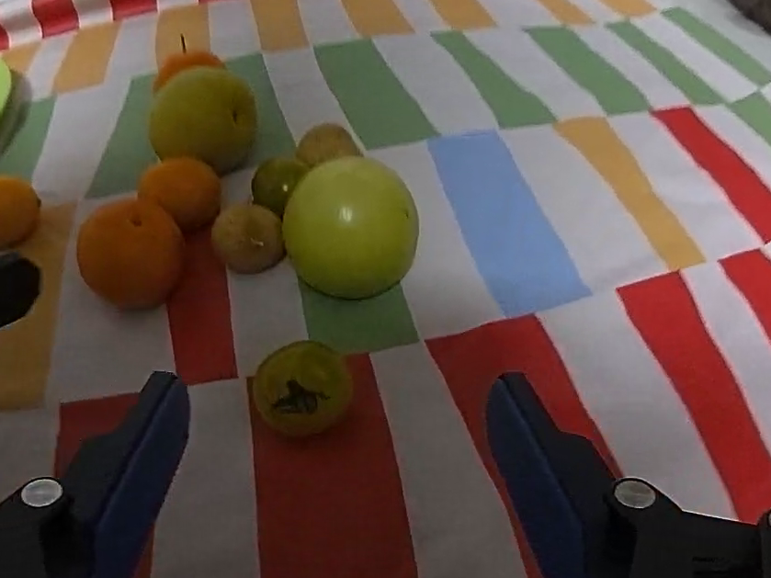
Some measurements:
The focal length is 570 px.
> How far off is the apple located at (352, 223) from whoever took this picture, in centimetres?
18.4 cm.
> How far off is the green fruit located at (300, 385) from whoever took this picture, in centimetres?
15.4 cm.
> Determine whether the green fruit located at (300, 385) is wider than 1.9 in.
Nope.
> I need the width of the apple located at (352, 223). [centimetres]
4.6 cm.
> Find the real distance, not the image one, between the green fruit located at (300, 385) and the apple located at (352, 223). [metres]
0.057 m.
